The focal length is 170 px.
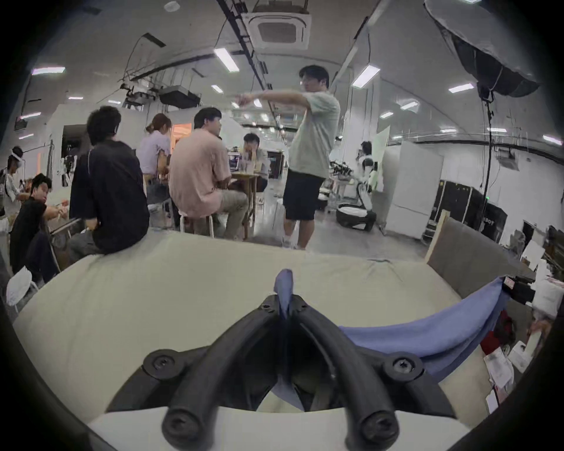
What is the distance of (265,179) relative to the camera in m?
2.432

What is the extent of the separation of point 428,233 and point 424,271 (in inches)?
114.49

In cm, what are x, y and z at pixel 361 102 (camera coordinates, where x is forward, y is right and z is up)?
(419.8, 264.6, 412.8)

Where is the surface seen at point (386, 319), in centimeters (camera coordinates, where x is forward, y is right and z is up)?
(44.1, 35.5, -31.9)

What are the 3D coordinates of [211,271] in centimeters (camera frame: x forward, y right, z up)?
(57.9, -26.9, -17.2)

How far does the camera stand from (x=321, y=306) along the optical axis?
1.623 feet

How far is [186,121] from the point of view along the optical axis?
518.7 centimetres

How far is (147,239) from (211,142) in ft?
2.553

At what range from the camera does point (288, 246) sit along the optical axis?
66.57 inches

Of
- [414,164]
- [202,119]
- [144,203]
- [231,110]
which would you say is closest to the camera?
[144,203]

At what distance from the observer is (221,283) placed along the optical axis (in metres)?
0.532

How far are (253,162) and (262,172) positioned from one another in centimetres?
68.8

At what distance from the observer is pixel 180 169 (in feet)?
3.235

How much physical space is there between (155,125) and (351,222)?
9.655 feet

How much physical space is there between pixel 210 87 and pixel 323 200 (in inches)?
250.24

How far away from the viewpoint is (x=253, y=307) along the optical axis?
18.00 inches

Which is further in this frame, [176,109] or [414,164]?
[176,109]

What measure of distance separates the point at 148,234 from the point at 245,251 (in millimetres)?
567

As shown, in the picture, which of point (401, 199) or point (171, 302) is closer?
point (171, 302)

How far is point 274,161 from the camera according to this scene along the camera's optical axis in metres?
7.306

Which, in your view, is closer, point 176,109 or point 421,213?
point 421,213

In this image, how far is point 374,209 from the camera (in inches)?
128.34

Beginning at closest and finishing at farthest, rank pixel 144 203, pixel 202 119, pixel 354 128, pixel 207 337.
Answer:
pixel 207 337, pixel 144 203, pixel 202 119, pixel 354 128
